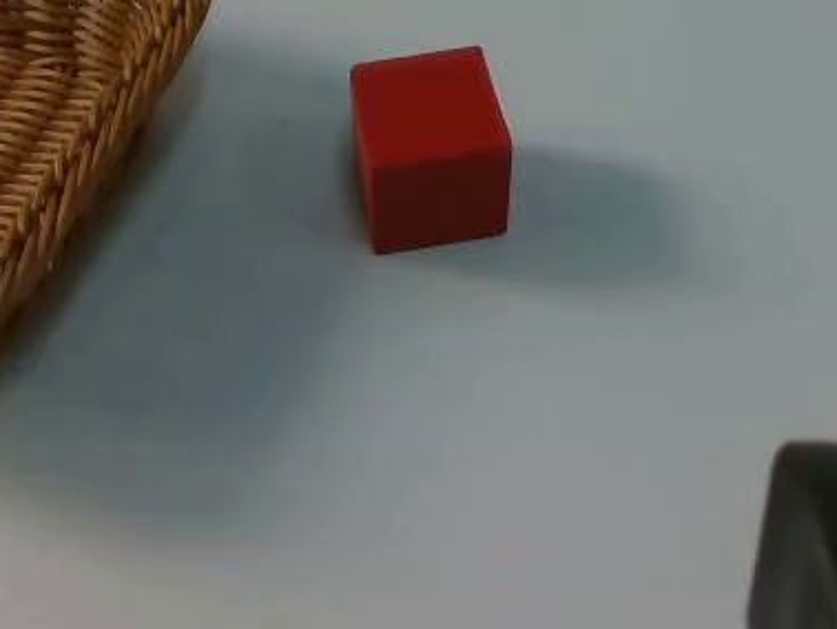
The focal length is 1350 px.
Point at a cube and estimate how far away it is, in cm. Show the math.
Pixel: (432, 147)
Edges: (418, 54), (447, 242)
Apparent size = sqrt((447 - 418)**2 + (242 - 54)**2) = 190 px
Real size ~ 6.9 cm
Depth = focal length * real size / apparent size = 1350 * 6.9 / 190 = 49.0 cm
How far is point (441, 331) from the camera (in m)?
0.471
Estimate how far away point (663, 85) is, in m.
0.546
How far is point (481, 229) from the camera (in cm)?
49.0
